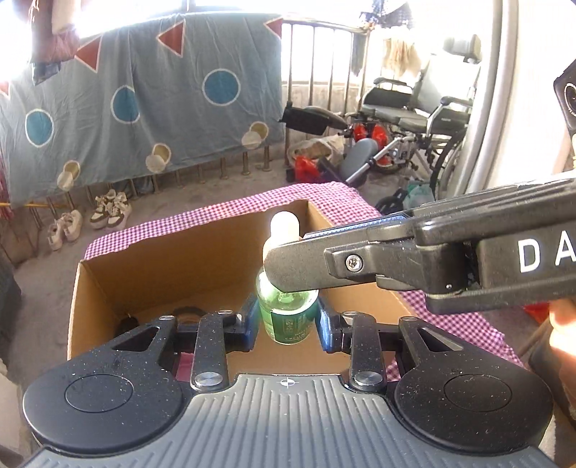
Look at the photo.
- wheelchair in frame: yes
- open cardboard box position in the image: (162, 259)
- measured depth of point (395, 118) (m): 1.099
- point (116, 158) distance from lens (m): 1.194
